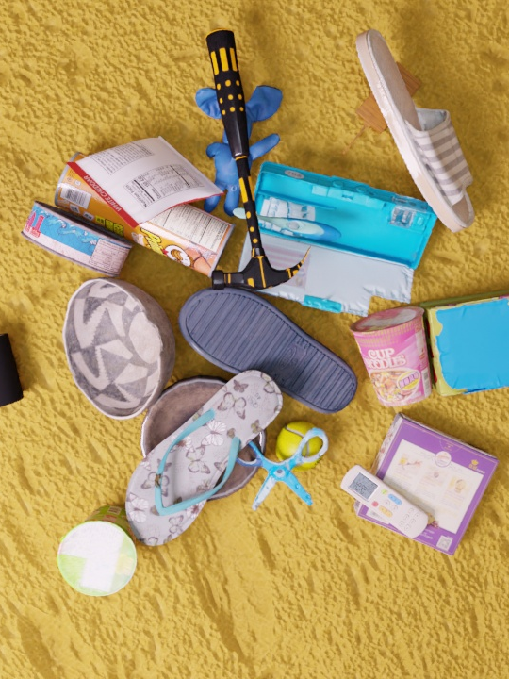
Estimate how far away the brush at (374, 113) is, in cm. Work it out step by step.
Edges: (412, 73), (346, 150)
Actual size across the line of sight ≈ 12.9 cm
Apparent size = √((412 − 346)² + (150 − 73)²) = 101 px
Focal length ≈ 860 px
Distance = focal length × actual size / apparent size = 860 × 12.9 / 101 = 109.8 cm
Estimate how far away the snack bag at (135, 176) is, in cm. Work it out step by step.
Edges: (69, 163), (220, 192)
Actual size across the line of sight ≈ 18.7 cm
Apparent size = √((220 − 69)² + (192 − 163)²) = 154 px
Distance = focal length × actual size / apparent size = 860 × 18.7 / 154 = 104.4 cm
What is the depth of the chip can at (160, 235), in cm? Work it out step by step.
Edges: (60, 178), (223, 251)
Actual size across the line of sight ≈ 22.5 cm
Apparent size = √((223 − 60)² + (251 − 178)²) = 179 px
Distance = focal length × actual size / apparent size = 860 × 22.5 / 179 = 108.1 cm
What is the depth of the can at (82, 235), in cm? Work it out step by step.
Edges: (27, 218), (124, 262)
Actual size across the line of sight ≈ 13.2 cm
Apparent size = √((124 − 27)² + (262 − 218)²) = 107 px
Distance = focal length × actual size / apparent size = 860 × 13.2 / 107 = 106.1 cm
